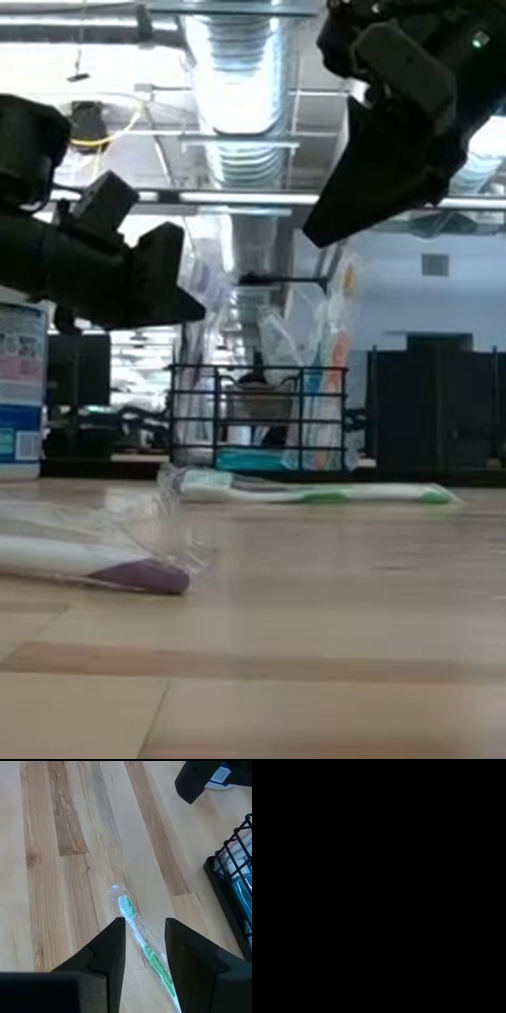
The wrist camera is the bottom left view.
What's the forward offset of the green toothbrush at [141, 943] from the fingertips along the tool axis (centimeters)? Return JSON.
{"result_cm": 13.3}
